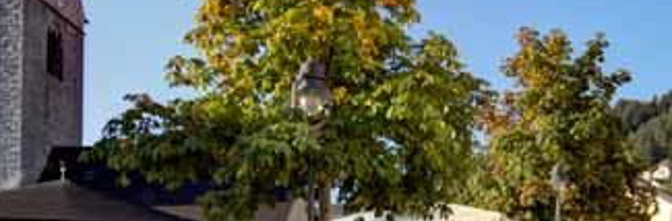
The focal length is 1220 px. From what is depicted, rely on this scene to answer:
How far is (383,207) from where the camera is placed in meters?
12.5

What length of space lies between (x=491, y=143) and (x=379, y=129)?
15.4 meters

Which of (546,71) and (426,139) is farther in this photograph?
(546,71)

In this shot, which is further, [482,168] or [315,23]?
[482,168]

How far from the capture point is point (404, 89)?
11085 millimetres

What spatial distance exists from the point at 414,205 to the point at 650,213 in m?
18.6

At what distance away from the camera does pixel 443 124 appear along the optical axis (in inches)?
450

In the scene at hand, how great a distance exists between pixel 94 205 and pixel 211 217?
21627 millimetres

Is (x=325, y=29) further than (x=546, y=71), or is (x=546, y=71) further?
(x=546, y=71)

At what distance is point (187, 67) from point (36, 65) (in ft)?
144

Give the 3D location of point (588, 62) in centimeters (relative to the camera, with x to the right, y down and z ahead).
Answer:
(540, -102, 2594)

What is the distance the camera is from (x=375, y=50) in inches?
454

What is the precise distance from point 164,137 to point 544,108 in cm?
1575

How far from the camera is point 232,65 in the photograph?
11.9m

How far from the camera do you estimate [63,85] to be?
5860cm

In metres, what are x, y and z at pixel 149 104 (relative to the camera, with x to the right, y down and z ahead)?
(-1.75, -0.06, 11.59)

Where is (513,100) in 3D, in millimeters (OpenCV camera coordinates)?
(3861, -225, 26355)

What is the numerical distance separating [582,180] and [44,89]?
3496 cm

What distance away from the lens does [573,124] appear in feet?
83.8

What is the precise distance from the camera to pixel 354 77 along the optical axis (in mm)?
11621

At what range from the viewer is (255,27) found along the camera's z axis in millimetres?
11918
